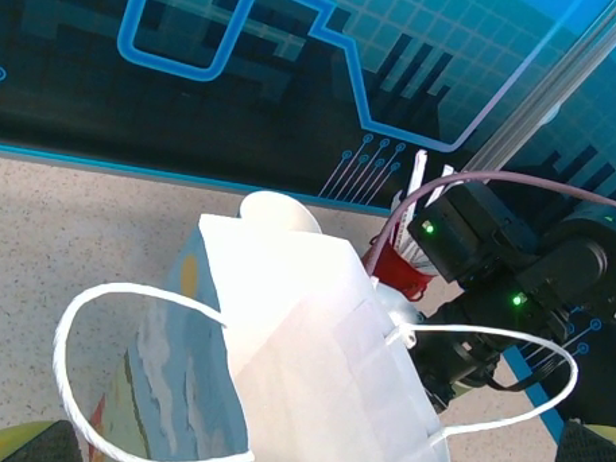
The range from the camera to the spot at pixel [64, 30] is 579 millimeters.
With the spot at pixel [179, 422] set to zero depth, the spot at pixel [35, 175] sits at 335 millimeters.
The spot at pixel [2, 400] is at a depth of 432 millimeters.
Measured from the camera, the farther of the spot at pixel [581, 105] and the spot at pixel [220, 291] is the spot at pixel [581, 105].
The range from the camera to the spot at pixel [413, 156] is 934 millimeters.
